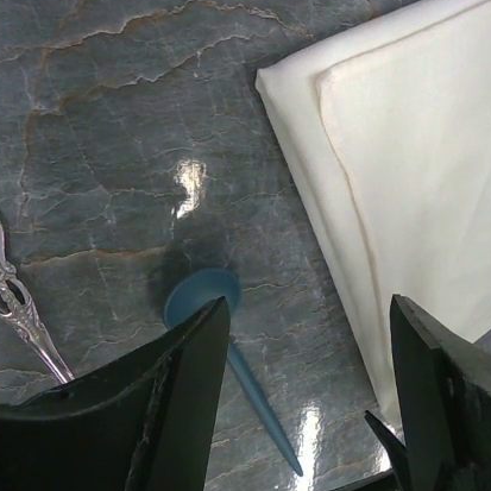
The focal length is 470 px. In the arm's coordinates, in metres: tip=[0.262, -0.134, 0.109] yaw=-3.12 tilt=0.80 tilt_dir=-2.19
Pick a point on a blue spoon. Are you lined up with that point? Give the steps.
Blue spoon: at (205, 284)
Where the gripper would land if it went straight down: (204, 242)
Error right in the picture ≈ -0.006 m
Error up in the picture ≈ -0.016 m
Picture right, in the arm's axes = (cos(yaw), sin(yaw)) = (cos(-3.12), sin(-3.12)) = (-1.000, -0.022)
Picture up, in the arm's axes = (-sin(yaw), cos(yaw)) = (0.022, -1.000)
Move = error right * picture right + error up * picture up = -0.006 * (-1.000, -0.022) + (-0.016) * (0.022, -1.000) = (0.006, 0.016) m
New position = tip + move = (0.262, -0.134) + (0.006, 0.016) = (0.268, -0.118) m
Length of the move = sqrt(0.006^2 + 0.016^2) = 0.017 m
Lined up (within 0.02 m)? 0.017 < 0.02, so yes
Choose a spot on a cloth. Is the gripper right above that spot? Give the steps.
Cloth: at (423, 124)
Where the gripper would land if it went straight down: (204, 242)
Error right in the picture ≈ 0.137 m
Error up in the picture ≈ 0.057 m
Picture right, in the arm's axes = (cos(yaw), sin(yaw)) = (cos(-3.12), sin(-3.12)) = (-1.000, -0.022)
Picture up, in the arm's axes = (-sin(yaw), cos(yaw)) = (0.022, -1.000)
Move = error right * picture right + error up * picture up = 0.137 * (-1.000, -0.022) + 0.057 * (0.022, -1.000) = (-0.136, -0.060) m
New position = tip + move = (0.262, -0.134) + (-0.136, -0.060) = (0.126, -0.194) m
Length of the move = sqrt((-0.136)^2 + (-0.060)^2) = 0.149 m
Lined up (within 0.02 m)? 0.149 >= 0.02, so no
